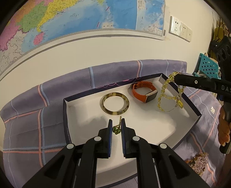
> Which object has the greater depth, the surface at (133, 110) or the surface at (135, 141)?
the surface at (133, 110)
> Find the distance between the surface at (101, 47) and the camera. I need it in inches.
around 8.7 inches
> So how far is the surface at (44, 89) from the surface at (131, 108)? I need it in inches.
around 9.9 inches
